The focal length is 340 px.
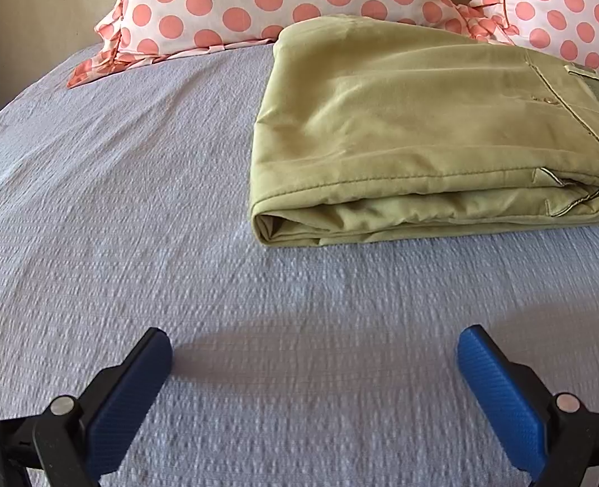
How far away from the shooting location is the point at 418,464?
88 mm

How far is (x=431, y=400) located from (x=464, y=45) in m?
0.28

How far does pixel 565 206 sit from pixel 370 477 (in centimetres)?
13.8

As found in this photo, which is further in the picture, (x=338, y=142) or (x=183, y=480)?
(x=338, y=142)

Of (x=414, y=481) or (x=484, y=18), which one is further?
(x=484, y=18)

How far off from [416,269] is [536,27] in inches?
15.56

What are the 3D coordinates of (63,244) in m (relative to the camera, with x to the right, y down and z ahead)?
(-0.126, 0.001, 0.152)

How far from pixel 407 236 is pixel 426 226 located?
0.033 ft

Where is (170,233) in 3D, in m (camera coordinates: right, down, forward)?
(-0.061, -0.004, 0.154)

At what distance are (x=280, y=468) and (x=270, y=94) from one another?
187 millimetres

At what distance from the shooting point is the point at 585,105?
0.661 ft

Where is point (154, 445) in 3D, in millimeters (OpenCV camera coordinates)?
(-50, 68, 94)

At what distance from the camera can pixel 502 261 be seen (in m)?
0.14

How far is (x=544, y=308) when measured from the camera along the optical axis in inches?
4.62

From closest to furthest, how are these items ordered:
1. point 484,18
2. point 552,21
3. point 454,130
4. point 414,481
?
1. point 414,481
2. point 454,130
3. point 552,21
4. point 484,18

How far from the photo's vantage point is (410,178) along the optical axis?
12.3 cm

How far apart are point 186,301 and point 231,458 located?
0.06 metres

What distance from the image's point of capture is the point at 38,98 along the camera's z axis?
301mm

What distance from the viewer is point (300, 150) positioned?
6.31 inches

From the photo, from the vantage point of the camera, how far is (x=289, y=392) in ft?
0.35

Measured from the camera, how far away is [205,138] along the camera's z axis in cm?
20.3

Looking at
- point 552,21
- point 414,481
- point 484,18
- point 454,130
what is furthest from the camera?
point 484,18

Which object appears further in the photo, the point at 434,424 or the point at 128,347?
the point at 128,347
